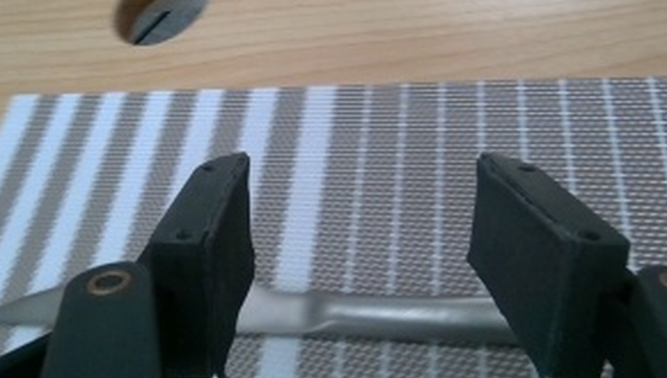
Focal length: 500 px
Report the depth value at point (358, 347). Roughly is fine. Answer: The camera is 14 centimetres from point (358, 347).
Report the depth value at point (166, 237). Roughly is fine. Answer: The camera is 7 centimetres from point (166, 237).
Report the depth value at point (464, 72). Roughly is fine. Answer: The camera is 17 centimetres from point (464, 72).
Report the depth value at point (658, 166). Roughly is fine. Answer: The camera is 15 centimetres from point (658, 166).
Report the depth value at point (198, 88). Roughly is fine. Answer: The camera is 20 centimetres from point (198, 88).
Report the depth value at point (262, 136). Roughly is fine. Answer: The camera is 18 centimetres from point (262, 136).
